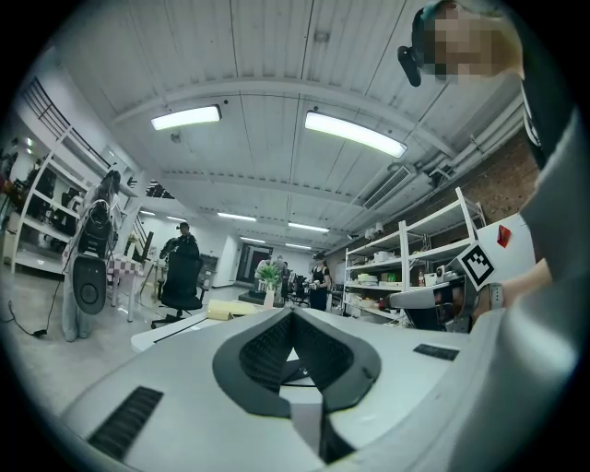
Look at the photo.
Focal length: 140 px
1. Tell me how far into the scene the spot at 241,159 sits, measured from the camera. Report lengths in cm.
It's 240.9 cm away.
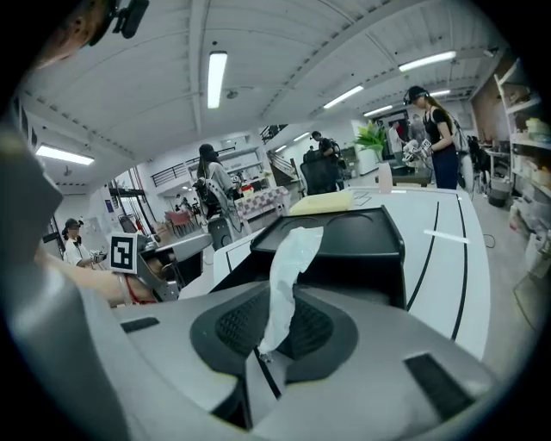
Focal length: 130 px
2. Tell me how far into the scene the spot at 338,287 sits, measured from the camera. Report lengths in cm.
It's 17.6 cm away.
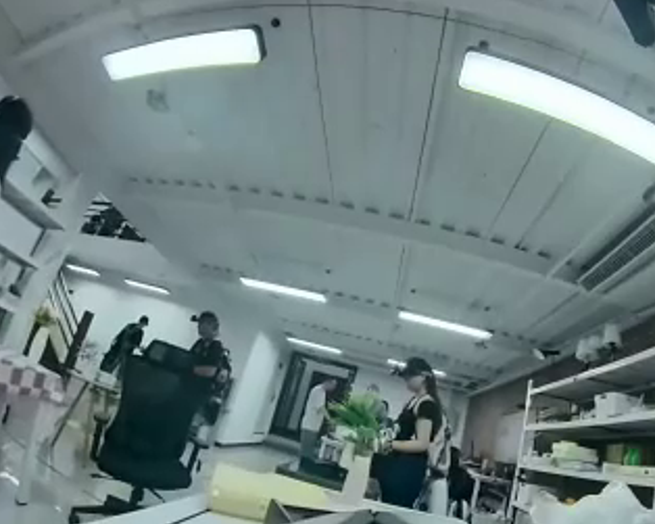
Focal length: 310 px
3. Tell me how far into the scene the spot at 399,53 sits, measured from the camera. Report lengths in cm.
It's 179.6 cm away.
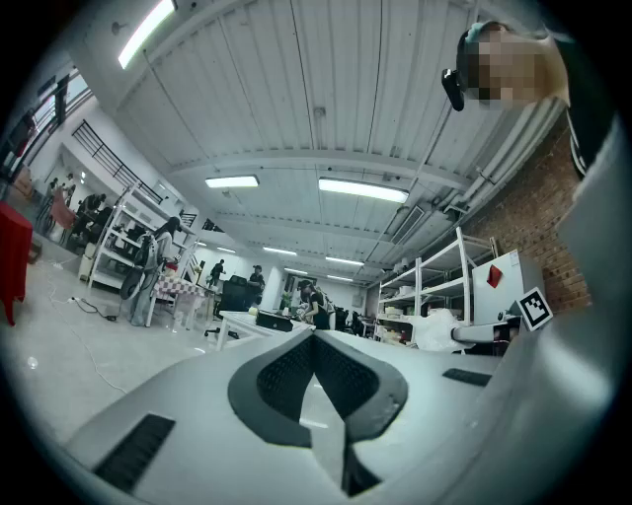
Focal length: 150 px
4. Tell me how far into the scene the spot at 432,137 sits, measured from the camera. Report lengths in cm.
It's 125.7 cm away.
